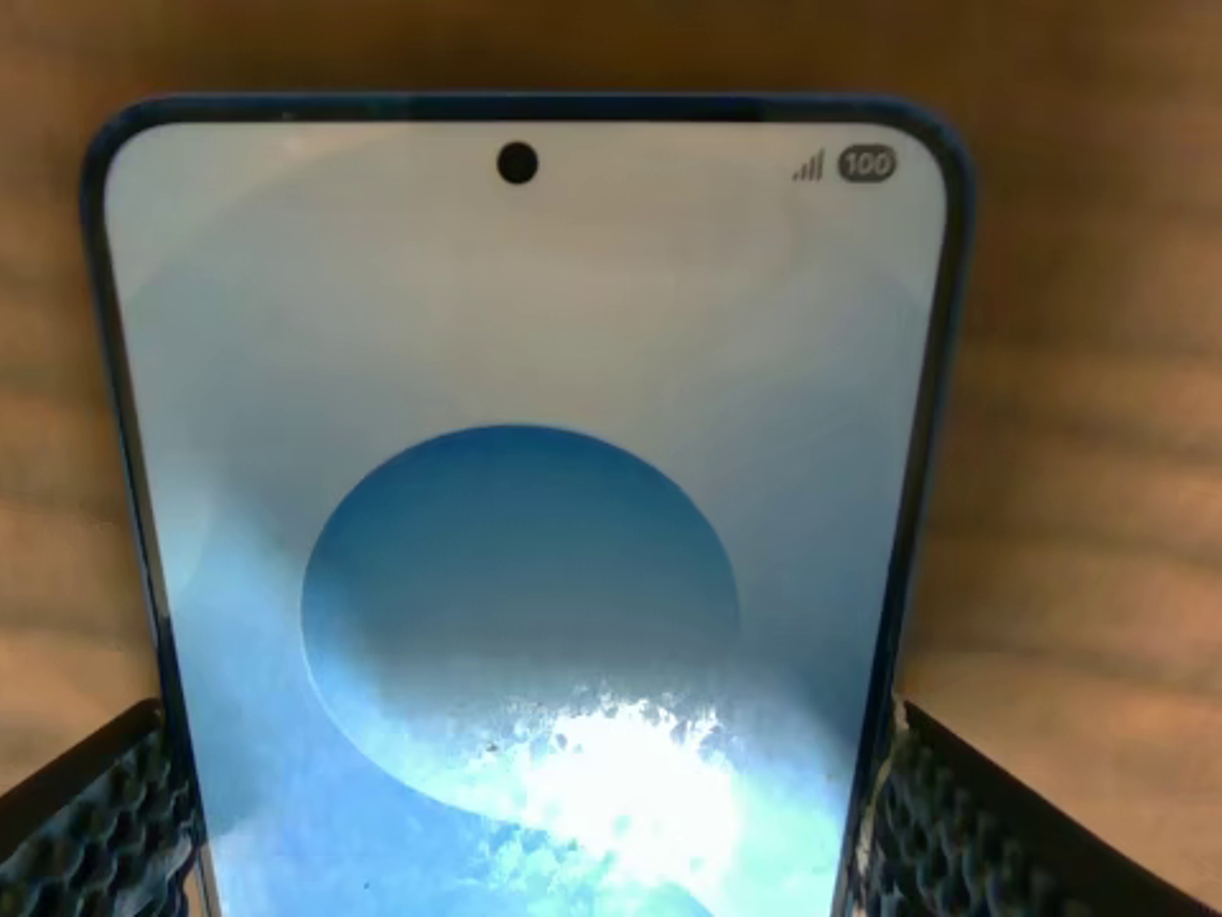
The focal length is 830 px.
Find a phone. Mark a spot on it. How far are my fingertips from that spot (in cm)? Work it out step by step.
Where the fingertips would meet: at (524, 752), depth ~ 9.5 cm
Phone: at (530, 332), depth ~ 6.8 cm
Forward = object depth - fingertip depth = 6.8 - 9.5 = -2.7 cm
Right of the fingertips ~ 0.1 cm
Down from the fingertips ~ -4.4 cm
Straight-line distance = sqrt(forward**2 + right**2 + down**2) = sqrt((-2.7)**2 + 0.1**2 + (-4.4)**2) = 5.2 cm
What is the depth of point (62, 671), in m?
0.093
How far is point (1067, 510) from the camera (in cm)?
8.5
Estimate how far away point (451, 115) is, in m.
0.063
